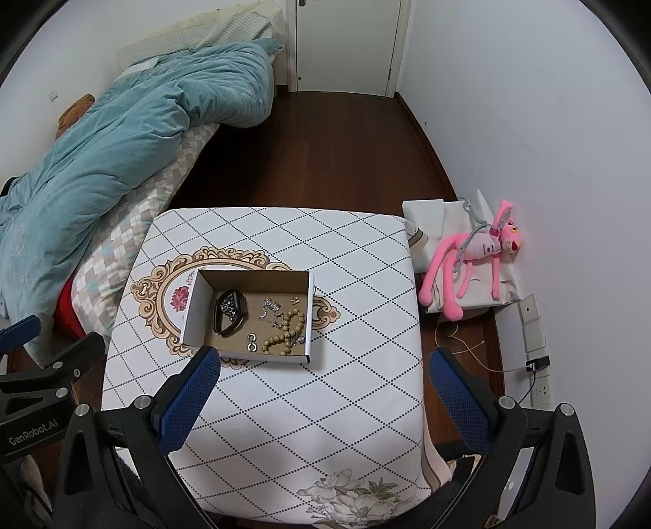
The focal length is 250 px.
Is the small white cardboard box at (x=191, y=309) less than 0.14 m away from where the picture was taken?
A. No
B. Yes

A

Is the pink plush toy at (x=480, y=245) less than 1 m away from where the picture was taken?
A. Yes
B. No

A

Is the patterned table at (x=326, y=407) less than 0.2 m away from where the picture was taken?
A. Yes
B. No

B

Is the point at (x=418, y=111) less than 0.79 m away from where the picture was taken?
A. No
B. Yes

A

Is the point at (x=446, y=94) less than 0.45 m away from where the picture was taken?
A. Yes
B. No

B

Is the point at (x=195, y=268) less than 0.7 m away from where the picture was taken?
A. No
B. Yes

B

